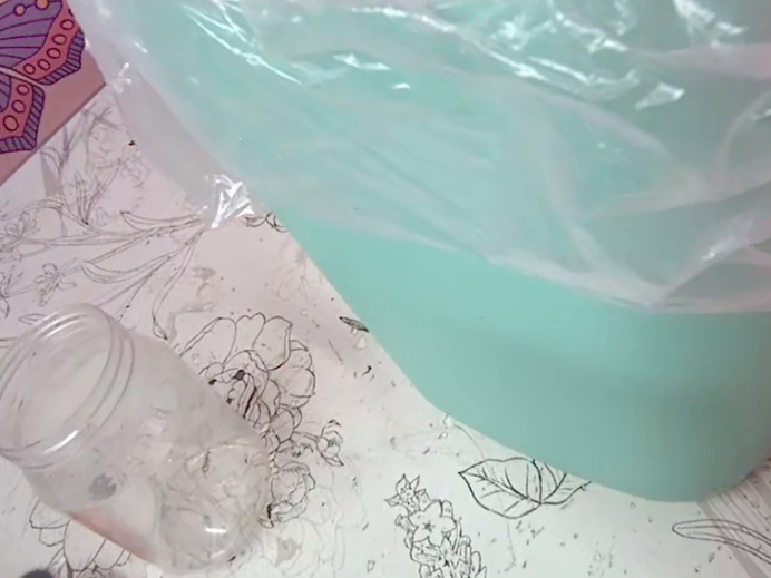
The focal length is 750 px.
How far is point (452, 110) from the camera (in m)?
0.14
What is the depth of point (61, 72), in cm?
74.8
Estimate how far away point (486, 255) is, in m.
0.19
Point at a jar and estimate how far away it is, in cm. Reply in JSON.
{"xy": [129, 446], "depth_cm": 30.1}
